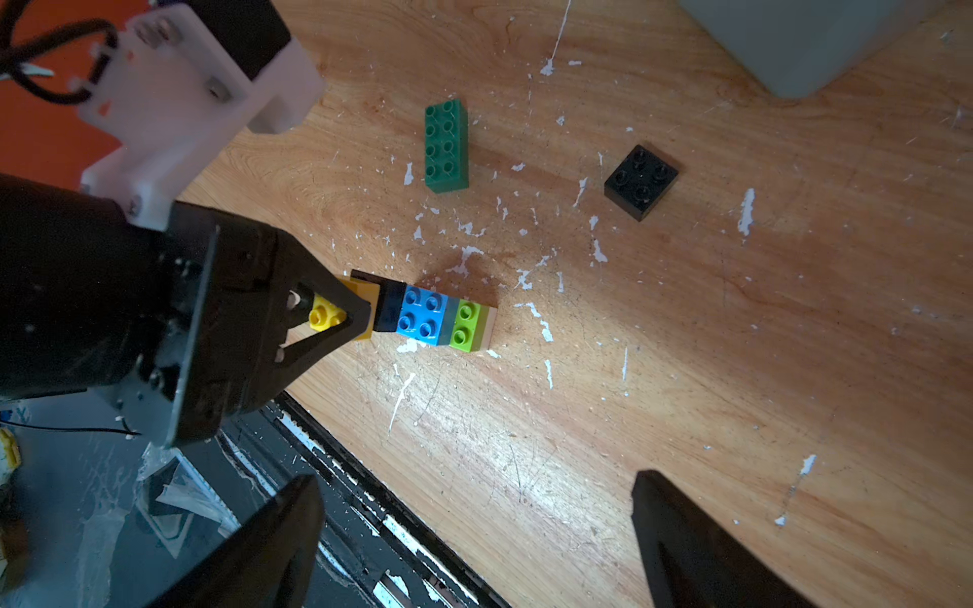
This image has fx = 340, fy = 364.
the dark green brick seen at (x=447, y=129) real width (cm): 3.4
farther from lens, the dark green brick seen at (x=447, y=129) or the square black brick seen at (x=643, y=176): dark green brick
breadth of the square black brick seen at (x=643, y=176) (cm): 3.2
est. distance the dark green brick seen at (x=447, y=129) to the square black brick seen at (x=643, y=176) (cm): 15.0
